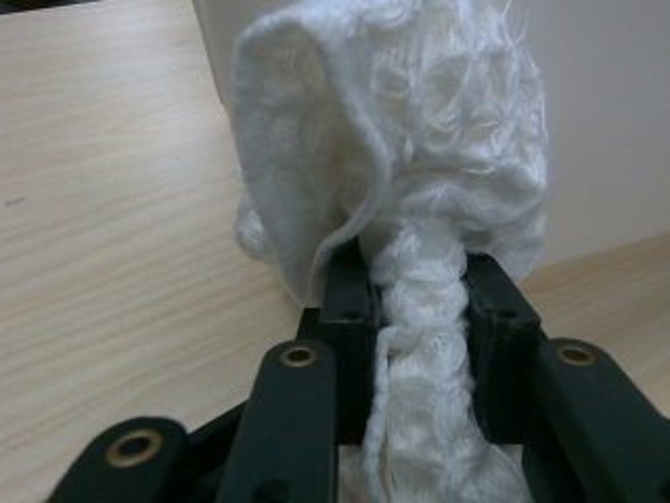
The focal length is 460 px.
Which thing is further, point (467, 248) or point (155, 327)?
point (155, 327)

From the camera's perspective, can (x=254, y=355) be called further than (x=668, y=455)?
Yes

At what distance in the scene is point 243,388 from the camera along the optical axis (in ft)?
0.580

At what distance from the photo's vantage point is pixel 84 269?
0.211 meters

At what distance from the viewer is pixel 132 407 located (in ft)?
0.567

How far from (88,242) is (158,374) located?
79 millimetres

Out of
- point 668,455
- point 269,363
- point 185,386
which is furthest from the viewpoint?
point 185,386

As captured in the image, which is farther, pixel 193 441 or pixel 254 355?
pixel 254 355

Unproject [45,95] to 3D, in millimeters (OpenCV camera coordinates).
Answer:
(-175, -95, 290)

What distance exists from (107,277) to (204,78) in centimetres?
15.6

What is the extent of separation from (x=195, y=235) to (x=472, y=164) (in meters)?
0.166

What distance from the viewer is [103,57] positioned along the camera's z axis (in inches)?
12.41

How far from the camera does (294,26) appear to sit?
7.3cm

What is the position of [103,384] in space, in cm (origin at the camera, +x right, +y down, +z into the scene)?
(-8.7, 5.0, 17.8)

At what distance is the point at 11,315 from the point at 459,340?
19.3 centimetres

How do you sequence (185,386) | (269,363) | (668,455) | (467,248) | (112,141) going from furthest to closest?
(112,141)
(185,386)
(467,248)
(269,363)
(668,455)

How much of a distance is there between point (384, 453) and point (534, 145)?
0.064 m

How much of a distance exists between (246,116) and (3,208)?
0.686 feet

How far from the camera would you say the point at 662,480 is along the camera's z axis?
0.045 meters

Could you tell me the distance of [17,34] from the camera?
0.332 metres

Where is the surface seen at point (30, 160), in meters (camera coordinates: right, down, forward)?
(-0.161, -0.048, 0.254)

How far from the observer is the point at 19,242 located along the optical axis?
0.220m

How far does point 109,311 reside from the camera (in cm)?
19.7
